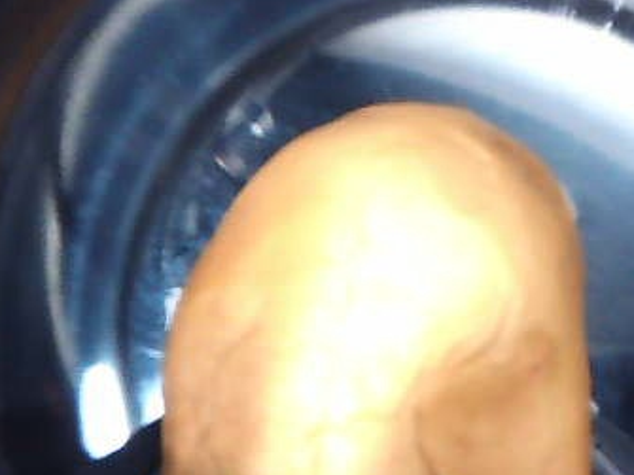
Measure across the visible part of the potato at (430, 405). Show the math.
Real span ≈ 4.8 cm
Opposite edges: (165, 405), (589, 405)
Span in pixels = 589 - 165 = 424 px
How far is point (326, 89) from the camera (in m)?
0.181
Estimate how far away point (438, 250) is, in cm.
8.8
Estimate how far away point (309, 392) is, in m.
0.084
